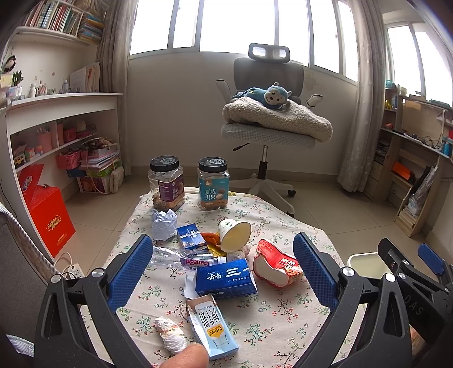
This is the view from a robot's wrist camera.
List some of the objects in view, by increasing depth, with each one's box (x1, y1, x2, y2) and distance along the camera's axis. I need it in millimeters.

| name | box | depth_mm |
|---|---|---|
| light blue milk carton | [186, 295, 239, 360] | 220 |
| small blue box | [195, 259, 257, 299] | 279 |
| red food package | [253, 239, 302, 288] | 306 |
| clear plastic bottle | [149, 247, 226, 271] | 326 |
| paper cup | [219, 219, 251, 253] | 378 |
| crumpled white tissue | [226, 242, 251, 262] | 381 |
| crumpled white tissue | [151, 209, 177, 240] | 420 |
| small blue box | [176, 224, 206, 249] | 430 |
| plastic jar | [148, 156, 185, 212] | 504 |
| plastic jar | [198, 157, 230, 210] | 528 |
| blue plush toy | [232, 82, 292, 110] | 730 |
| dark blue box | [66, 168, 86, 178] | 968 |
| office chair | [216, 43, 323, 217] | 1013 |

